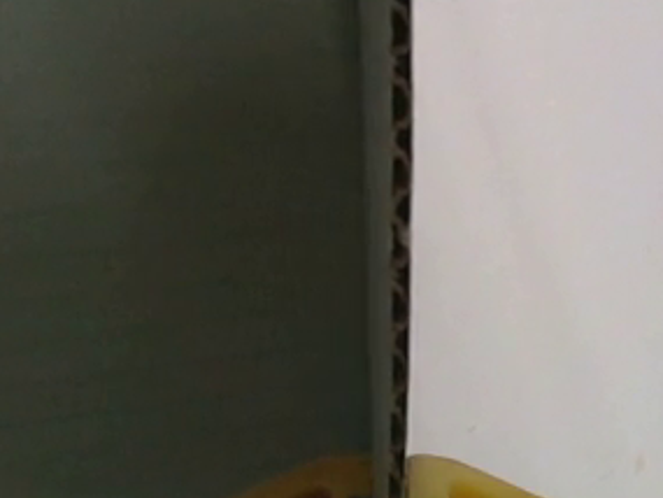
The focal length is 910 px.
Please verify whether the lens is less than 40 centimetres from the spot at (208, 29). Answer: yes
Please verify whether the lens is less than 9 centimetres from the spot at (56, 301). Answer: no
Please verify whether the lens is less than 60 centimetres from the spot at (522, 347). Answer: yes
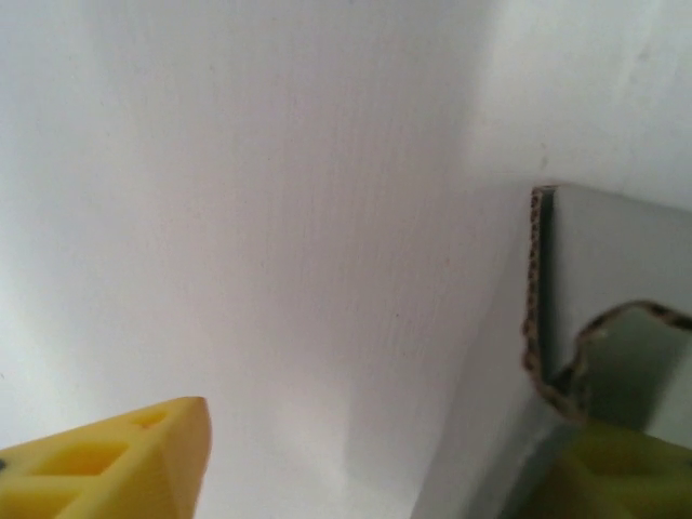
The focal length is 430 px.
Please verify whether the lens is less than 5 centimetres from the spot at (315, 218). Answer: no
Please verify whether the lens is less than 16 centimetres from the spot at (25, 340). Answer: no
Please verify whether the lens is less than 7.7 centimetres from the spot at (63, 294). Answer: no
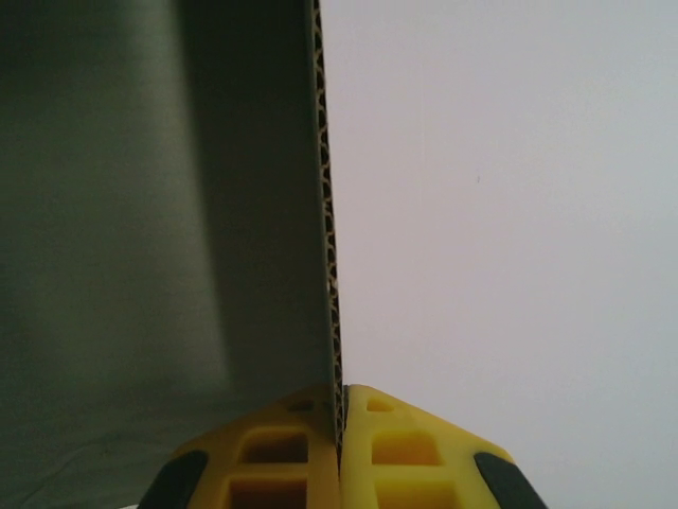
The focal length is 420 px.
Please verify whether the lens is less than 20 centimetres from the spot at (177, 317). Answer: yes
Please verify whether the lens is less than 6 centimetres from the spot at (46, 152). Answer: no
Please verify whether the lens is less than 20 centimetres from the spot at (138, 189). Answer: yes
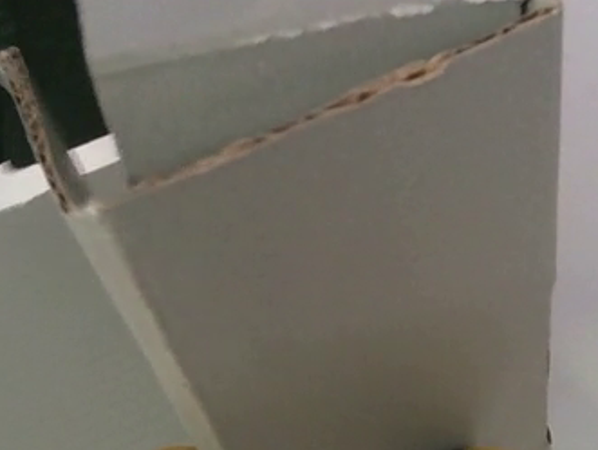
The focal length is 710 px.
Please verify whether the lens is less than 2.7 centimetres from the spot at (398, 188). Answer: no
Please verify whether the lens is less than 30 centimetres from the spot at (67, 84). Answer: yes
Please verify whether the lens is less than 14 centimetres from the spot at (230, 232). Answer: yes
